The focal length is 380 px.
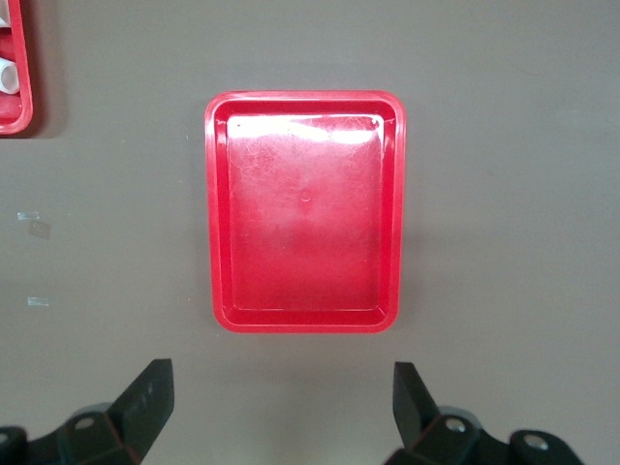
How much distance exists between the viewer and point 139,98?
51.6 cm

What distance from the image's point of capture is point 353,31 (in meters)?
0.498

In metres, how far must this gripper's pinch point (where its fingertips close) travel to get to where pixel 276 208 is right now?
0.388

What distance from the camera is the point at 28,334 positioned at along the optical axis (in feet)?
1.891

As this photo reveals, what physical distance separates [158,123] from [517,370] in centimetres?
65.0

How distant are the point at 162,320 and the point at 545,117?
62.7cm

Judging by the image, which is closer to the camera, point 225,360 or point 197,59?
point 197,59

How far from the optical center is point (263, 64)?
50.6cm

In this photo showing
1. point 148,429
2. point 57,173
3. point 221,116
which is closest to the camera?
point 148,429

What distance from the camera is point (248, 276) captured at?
555 mm

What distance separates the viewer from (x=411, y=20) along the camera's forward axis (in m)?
0.495

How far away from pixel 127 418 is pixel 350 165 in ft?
1.488

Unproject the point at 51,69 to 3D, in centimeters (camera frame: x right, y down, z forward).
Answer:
(-35.8, -22.7, 51.0)

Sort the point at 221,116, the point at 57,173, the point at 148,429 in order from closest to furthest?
the point at 148,429
the point at 221,116
the point at 57,173

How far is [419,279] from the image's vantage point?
1.818ft

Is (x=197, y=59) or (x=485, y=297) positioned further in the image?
(x=485, y=297)

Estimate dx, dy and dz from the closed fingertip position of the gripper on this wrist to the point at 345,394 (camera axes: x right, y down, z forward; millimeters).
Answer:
(62, 193, 424)

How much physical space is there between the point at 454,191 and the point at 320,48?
10.66 inches

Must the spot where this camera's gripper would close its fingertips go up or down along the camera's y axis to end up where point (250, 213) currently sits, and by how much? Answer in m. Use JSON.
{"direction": "up", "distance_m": 0.089}

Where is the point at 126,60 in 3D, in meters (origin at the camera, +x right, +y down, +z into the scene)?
(-0.254, -0.237, 0.507)

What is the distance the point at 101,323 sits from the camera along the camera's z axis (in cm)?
57.2

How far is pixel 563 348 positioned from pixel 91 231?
73.3 centimetres

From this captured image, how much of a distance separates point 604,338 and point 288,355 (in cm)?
48.5

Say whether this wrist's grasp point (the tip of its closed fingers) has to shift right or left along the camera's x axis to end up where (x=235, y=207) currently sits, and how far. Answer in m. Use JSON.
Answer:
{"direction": "left", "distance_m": 0.099}

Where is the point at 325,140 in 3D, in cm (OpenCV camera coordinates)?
(1.7, -12.9, 52.0)

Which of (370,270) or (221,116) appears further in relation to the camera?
(370,270)

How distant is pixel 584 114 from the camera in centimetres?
51.2
